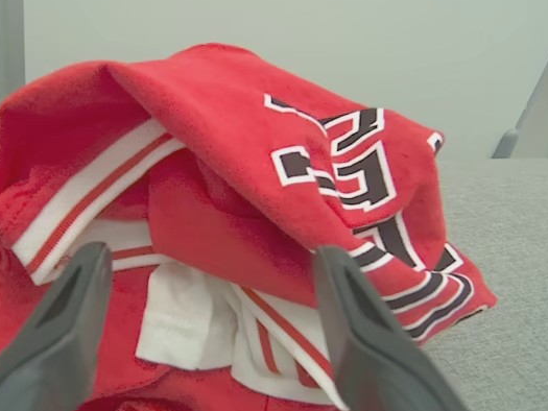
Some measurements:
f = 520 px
1. Length of the straight line joining point column 392, row 173 and point column 67, row 238?
Options: 113 millimeters | 175 millimeters
113 millimeters
2. How much is the distance from point column 526, row 5 to point column 489, row 172?
Options: 1047 millimeters | 543 millimeters
543 millimeters
3. Give the depth of point column 429, row 272 relative to the camera.
Options: 318 millimeters | 175 millimeters | 97 millimeters
175 millimeters
4. How far into the scene is point column 475, row 119, counting from the camera?
Options: 1830 millimeters | 1025 millimeters
1025 millimeters
